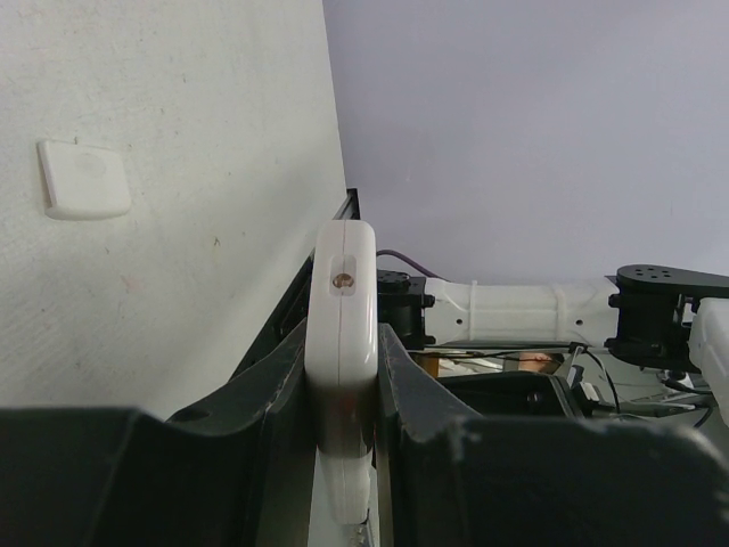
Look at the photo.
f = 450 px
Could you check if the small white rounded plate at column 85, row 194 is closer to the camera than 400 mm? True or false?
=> true
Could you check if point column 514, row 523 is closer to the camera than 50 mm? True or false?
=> true
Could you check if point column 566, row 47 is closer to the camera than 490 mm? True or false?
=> false
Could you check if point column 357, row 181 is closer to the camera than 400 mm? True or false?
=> false
